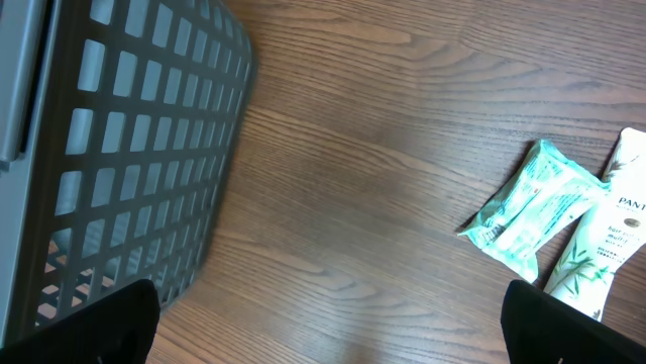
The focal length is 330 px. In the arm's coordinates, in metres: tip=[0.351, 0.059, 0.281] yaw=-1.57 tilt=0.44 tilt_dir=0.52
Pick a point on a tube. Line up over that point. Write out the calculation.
Tube: pixel (609, 238)
Going straight down, the gripper lands at: (380, 193)
Error right in the picture ≈ 0.207 m
Error up in the picture ≈ -0.029 m
Picture right, in the arm's axes = (cos(yaw), sin(yaw)) = (cos(-1.57), sin(-1.57)) = (0.001, -1.000)
Picture up, in the arm's axes = (-sin(yaw), cos(yaw)) = (1.000, 0.001)
Move = error right × picture right + error up × picture up = 0.207 × (0.001, -1.000) + (-0.029) × (1.000, 0.001) = (-0.029, -0.207) m
Goal = tip + move = (0.351, 0.059) + (-0.029, -0.207) = (0.322, -0.148) m
Length of the move = √((-0.029)² + (-0.207)²) = 0.209 m
Already lined up (within 0.02 m)? 0.209 ≥ 0.02, so no
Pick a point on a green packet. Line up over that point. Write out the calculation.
Green packet: pixel (552, 190)
Going straight down, the gripper lands at: (380, 193)
Error right in the picture ≈ 0.162 m
Error up in the picture ≈ 0.012 m
Picture right, in the arm's axes = (cos(yaw), sin(yaw)) = (cos(-1.57), sin(-1.57)) = (0.001, -1.000)
Picture up, in the arm's axes = (-sin(yaw), cos(yaw)) = (1.000, 0.001)
Move = error right × picture right + error up × picture up = 0.162 × (0.001, -1.000) + 0.012 × (1.000, 0.001) = (0.012, -0.162) m
Goal = tip + move = (0.351, 0.059) + (0.012, -0.162) = (0.363, -0.103) m
Length of the move = √(0.012² + (-0.162)²) = 0.162 m
Already lined up (within 0.02 m)? 0.162 ≥ 0.02, so no
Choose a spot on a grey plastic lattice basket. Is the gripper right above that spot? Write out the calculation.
Grey plastic lattice basket: pixel (115, 176)
Going straight down, the gripper lands at: (380, 193)
Error right in the picture ≈ -0.161 m
Error up in the picture ≈ 0.026 m
Picture right, in the arm's axes = (cos(yaw), sin(yaw)) = (cos(-1.57), sin(-1.57)) = (0.001, -1.000)
Picture up, in the arm's axes = (-sin(yaw), cos(yaw)) = (1.000, 0.001)
Move = error right × picture right + error up × picture up = -0.161 × (0.001, -1.000) + 0.026 × (1.000, 0.001) = (0.026, 0.161) m
Goal = tip + move = (0.351, 0.059) + (0.026, 0.161) = (0.377, 0.220) m
Length of the move = √(0.026² + 0.161²) = 0.163 m
Lined up (within 0.02 m)? 0.163 ≥ 0.02, so no
